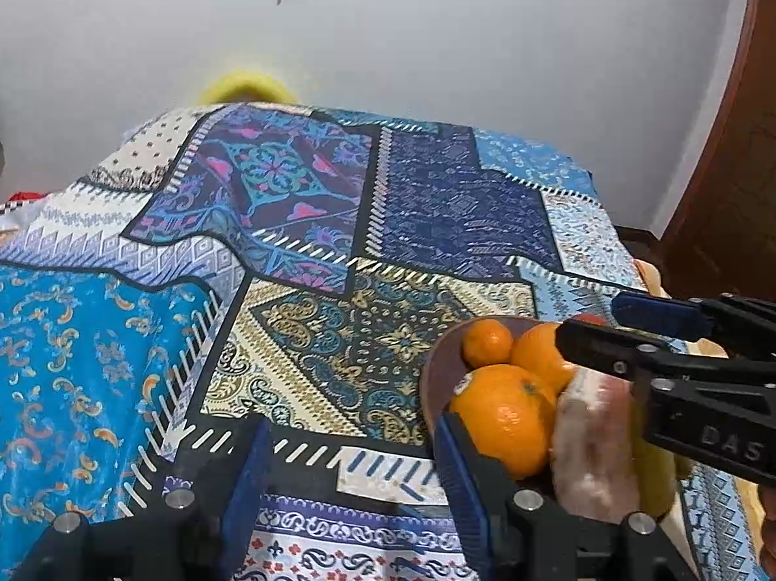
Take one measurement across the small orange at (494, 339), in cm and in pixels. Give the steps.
True size ~ 3.5 cm
Opposite edges: (461, 347), (513, 336)
Size in the image = sqrt((513 - 461)**2 + (347 - 336)**2) = 53 px
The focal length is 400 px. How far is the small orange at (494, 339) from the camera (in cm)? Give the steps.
Distance = focal length * true size / size in the image = 400 * 3.5 / 53 = 26.4 cm
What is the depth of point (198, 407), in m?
0.202
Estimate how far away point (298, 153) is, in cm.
40.0
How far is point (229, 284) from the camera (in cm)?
25.7
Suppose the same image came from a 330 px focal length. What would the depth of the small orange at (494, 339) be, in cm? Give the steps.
Distance = focal length * true size / size in the image = 330 * 3.5 / 53 = 21.8 cm
